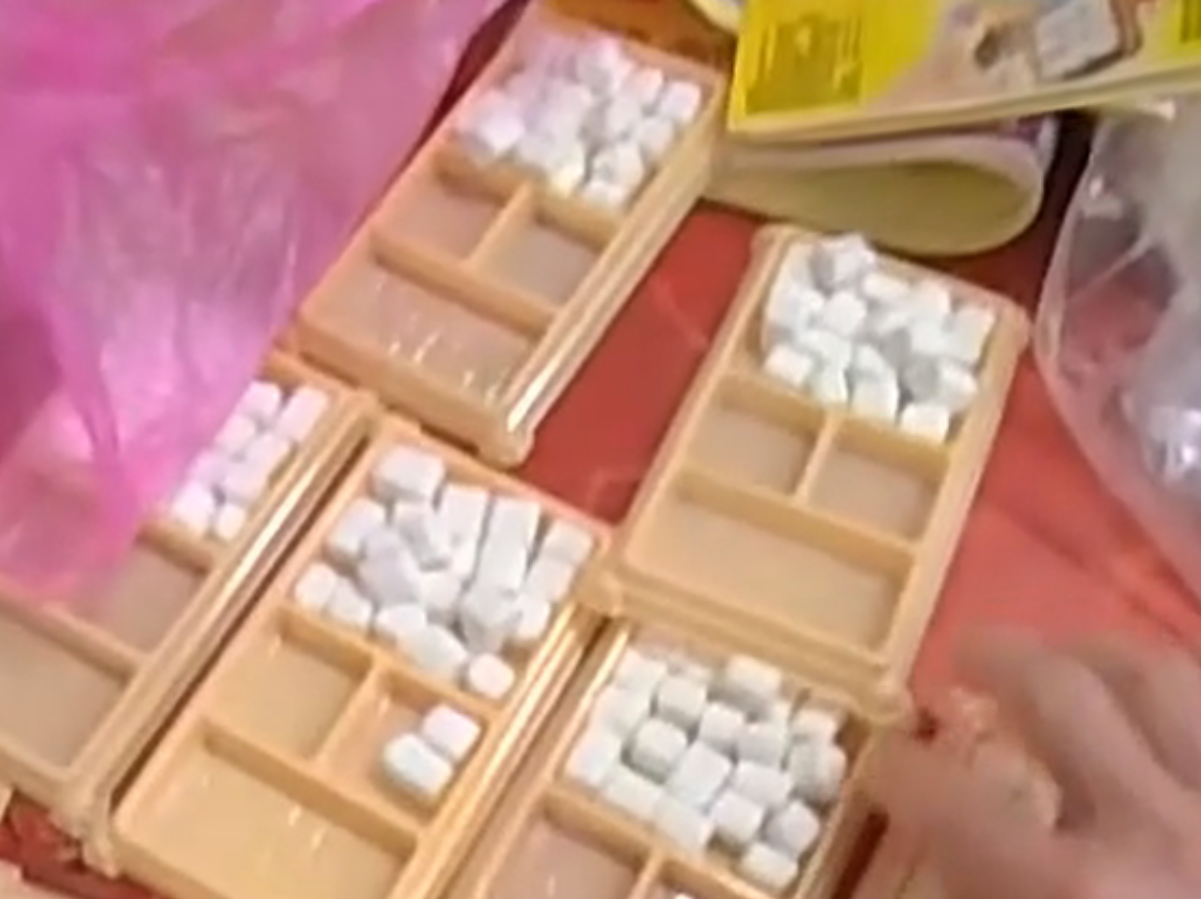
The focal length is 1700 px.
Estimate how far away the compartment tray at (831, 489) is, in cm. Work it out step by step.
Opposite edges: (898, 260), (739, 652)
Real size ≈ 10.9 cm
Apparent size = √((898 - 739)² + (652 - 260)²) = 423 px
Depth = focal length × real size / apparent size = 1700 × 10.9 / 423 = 43.8 cm
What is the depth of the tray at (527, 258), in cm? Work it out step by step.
Opposite edges: (638, 42), (396, 409)
Real size ≈ 12.4 cm
Apparent size = √((638 - 396)² + (409 - 42)²) = 440 px
Depth = focal length × real size / apparent size = 1700 × 12.4 / 440 = 47.9 cm
